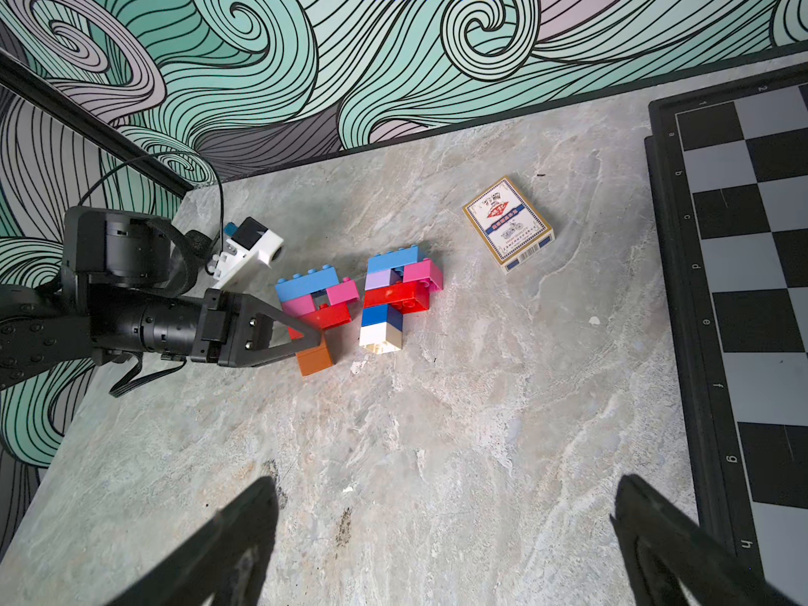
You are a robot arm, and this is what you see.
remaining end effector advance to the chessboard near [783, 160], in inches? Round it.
8 in
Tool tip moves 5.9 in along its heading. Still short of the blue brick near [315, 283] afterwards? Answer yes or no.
Yes
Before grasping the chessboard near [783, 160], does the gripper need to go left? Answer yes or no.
No
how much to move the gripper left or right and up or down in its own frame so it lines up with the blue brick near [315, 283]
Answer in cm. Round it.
Left 14 cm, then down 7 cm
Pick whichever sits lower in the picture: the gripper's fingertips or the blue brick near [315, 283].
The gripper's fingertips
